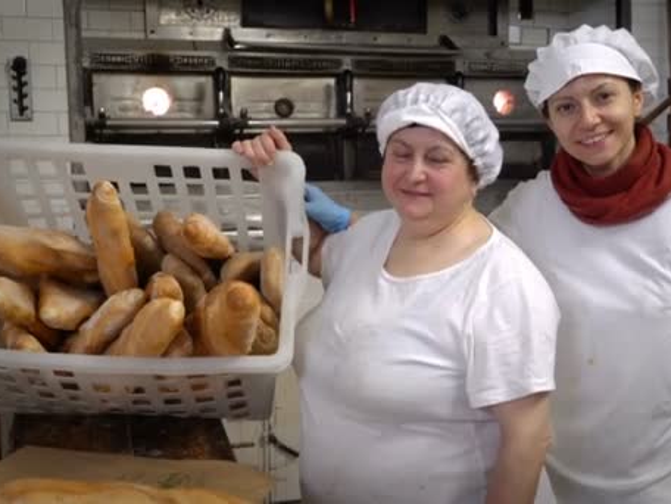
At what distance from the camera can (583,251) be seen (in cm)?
159

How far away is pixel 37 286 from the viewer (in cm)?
104

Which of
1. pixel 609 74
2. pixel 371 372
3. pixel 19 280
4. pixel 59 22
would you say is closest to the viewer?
pixel 19 280

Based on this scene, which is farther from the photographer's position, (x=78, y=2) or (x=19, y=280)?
(x=78, y=2)

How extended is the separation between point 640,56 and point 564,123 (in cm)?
18

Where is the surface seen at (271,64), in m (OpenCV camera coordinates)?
(-0.21, -0.63, 2.83)

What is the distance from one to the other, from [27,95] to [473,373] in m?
1.95

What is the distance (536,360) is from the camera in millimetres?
1165

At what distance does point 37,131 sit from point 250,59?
28.1 inches

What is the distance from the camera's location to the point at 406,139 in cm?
128

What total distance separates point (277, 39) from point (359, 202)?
2.08 feet

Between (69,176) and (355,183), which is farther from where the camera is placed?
(355,183)

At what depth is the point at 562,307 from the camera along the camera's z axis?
5.22ft

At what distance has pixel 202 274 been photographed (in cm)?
107

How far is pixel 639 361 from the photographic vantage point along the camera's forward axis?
5.13 feet

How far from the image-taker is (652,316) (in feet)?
5.09

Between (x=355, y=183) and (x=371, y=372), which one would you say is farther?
(x=355, y=183)

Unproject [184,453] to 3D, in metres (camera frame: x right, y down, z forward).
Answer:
(-0.20, 0.26, 1.11)

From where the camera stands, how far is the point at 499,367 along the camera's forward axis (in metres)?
1.16

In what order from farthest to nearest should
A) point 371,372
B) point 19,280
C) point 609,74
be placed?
point 609,74
point 371,372
point 19,280

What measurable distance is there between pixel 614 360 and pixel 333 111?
1.61 metres

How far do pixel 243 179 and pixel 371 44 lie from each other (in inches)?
71.4

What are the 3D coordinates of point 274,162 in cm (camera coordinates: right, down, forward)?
(-8, -12, 116)
